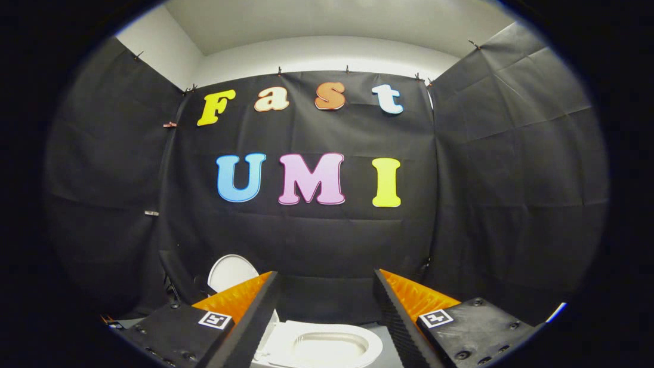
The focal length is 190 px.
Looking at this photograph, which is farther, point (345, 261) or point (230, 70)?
point (230, 70)

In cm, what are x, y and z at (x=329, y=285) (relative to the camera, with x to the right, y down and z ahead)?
(1.0, 69.4, 99.4)

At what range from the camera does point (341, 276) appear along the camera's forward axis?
39.32 inches

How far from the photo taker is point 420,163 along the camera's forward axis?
106.9 cm

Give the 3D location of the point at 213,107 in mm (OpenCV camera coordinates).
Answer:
(-879, -682, 1177)

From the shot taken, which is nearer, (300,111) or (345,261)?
(345,261)

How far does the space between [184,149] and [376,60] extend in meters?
1.756

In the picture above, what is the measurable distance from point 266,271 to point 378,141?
3.714ft

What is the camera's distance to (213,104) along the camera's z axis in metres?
1.180

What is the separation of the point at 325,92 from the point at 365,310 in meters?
1.695

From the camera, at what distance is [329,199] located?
3.483ft

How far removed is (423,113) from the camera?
111.4 centimetres

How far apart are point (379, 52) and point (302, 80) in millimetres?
865

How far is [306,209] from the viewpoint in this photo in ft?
3.471

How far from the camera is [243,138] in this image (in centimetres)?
113.3

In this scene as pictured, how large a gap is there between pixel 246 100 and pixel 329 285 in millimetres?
1518

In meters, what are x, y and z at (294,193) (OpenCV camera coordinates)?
(-0.183, 0.063, 1.073)

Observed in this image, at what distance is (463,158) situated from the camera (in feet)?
2.823

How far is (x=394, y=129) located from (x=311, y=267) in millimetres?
1078

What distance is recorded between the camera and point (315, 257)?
1019 mm
